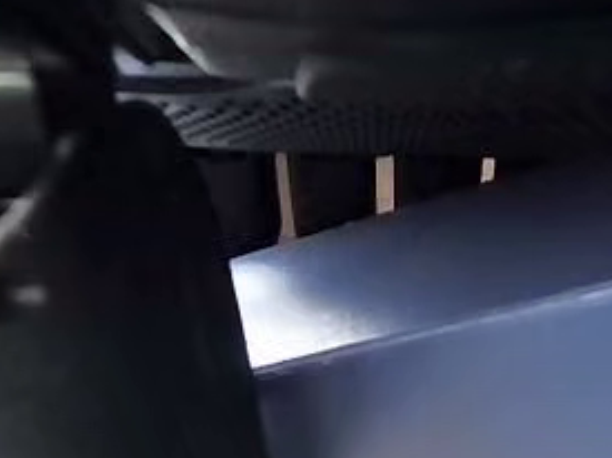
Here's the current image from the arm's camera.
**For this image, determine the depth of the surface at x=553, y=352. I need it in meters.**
That's 0.059 meters.

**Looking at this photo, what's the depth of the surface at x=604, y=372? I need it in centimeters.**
About 5.8 centimeters.

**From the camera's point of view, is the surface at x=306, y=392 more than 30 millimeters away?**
yes

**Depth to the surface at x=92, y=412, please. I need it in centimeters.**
I'd estimate 5.3 centimeters.

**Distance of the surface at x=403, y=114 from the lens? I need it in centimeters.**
The surface at x=403, y=114 sits about 7.2 centimeters away.

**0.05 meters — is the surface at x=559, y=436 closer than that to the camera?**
no

